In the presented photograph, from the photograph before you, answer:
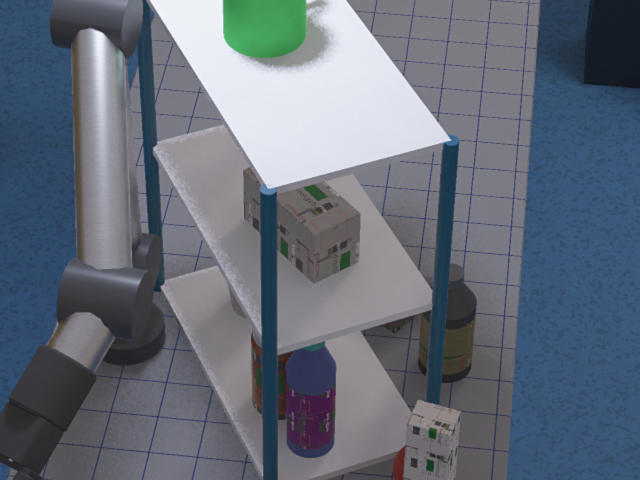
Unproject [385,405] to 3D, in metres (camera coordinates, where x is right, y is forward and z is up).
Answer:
(0.076, 2.330, -0.193)

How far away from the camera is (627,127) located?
4.195m

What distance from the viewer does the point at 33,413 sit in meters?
1.931

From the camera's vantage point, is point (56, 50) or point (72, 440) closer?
point (72, 440)

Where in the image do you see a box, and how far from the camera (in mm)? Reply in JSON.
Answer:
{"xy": [310, 227], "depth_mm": 2119}

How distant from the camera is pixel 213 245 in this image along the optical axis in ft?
7.229

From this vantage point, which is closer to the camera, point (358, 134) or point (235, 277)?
point (358, 134)

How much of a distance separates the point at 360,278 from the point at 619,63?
2208 mm

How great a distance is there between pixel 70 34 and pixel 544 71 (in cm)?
240.1

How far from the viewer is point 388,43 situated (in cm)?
287.5

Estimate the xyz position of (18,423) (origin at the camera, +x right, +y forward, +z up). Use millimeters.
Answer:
(-293, 1942, -178)

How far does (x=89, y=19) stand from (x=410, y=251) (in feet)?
2.146

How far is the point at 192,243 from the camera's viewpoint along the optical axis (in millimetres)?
2551

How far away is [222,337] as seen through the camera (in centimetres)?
241.1

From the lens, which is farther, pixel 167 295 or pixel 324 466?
pixel 167 295

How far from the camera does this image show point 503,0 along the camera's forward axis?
2.958 metres

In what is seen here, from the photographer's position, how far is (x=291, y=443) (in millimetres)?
2267

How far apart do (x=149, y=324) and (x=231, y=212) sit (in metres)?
0.222
